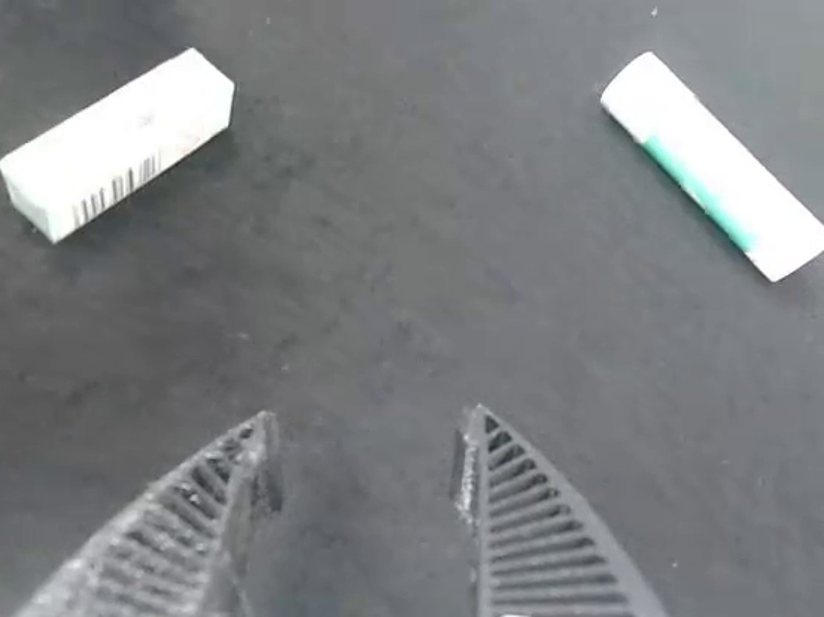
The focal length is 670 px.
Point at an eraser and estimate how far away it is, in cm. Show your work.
Location: (119, 145)
Opposite edges: (16, 209), (221, 73)
Span in the image = √((221 - 16)² + (209 - 73)²) = 246 px
Physical span ≈ 6.1 cm
Depth = focal length · physical span / span in the image = 670 · 6.1 / 246 = 16.6 cm
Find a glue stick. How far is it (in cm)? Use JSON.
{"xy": [712, 166], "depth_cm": 20.9}
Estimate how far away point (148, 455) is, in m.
0.15
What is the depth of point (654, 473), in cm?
17.3
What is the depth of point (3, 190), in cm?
16.4
